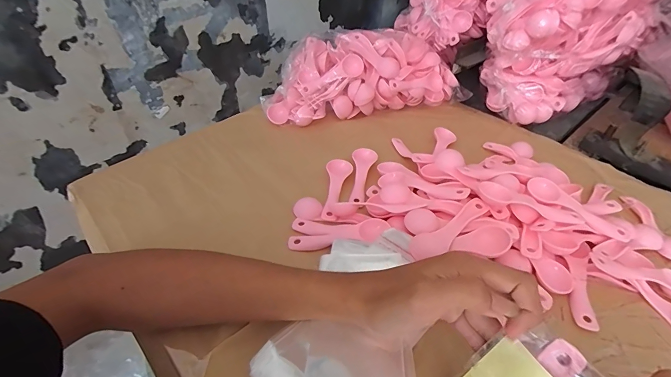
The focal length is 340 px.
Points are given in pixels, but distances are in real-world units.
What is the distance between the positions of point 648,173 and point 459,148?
0.26m

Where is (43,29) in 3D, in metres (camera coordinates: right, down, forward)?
(-0.642, -0.351, 0.754)

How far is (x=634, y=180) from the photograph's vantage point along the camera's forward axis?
499 millimetres

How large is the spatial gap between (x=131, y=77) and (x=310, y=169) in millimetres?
671

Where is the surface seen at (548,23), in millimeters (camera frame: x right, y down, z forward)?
(300, -232, 482)

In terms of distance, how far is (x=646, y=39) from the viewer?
0.59 meters

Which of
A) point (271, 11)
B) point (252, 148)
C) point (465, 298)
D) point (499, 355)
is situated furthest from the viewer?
point (271, 11)

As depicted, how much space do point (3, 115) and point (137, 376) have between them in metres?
0.79

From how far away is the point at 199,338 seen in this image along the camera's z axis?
29.9 centimetres

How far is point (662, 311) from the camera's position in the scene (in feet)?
1.08

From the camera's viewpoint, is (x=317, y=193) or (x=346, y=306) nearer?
(x=346, y=306)

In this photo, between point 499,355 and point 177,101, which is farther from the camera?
point 177,101

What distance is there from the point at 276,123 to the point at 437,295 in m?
0.43

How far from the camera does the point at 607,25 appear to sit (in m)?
0.55

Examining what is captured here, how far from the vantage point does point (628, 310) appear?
0.33 metres

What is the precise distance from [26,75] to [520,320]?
41.47 inches

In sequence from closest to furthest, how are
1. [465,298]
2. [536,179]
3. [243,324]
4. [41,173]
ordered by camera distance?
[465,298] → [243,324] → [536,179] → [41,173]

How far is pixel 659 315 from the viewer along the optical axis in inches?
12.84

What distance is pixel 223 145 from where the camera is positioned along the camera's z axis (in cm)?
52.8

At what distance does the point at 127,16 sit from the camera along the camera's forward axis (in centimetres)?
82.8

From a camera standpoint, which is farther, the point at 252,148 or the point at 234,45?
the point at 234,45

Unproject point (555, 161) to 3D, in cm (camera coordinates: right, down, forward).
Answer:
(33.6, -4.1, 52.3)

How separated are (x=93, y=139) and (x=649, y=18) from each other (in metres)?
1.23
